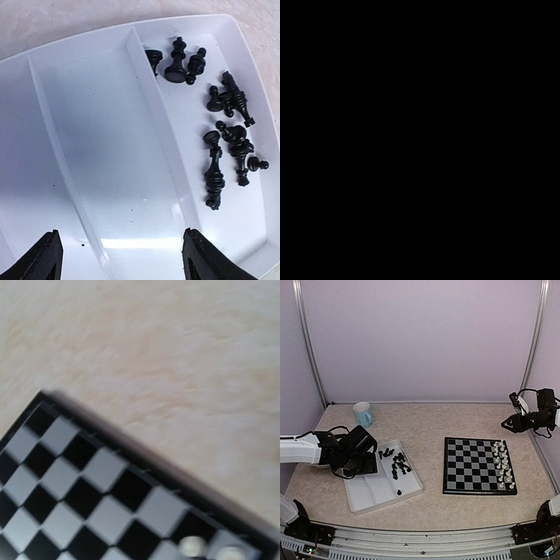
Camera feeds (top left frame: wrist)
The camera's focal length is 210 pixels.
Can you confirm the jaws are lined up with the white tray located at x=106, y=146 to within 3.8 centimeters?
yes
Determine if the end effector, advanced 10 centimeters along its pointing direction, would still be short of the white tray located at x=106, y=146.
no
